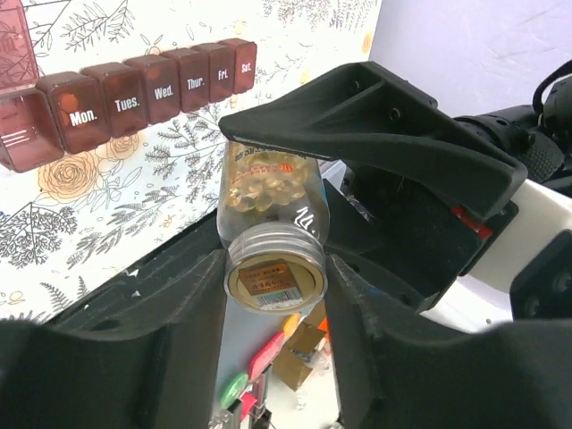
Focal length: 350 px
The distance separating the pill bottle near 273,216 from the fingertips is 2 cm.
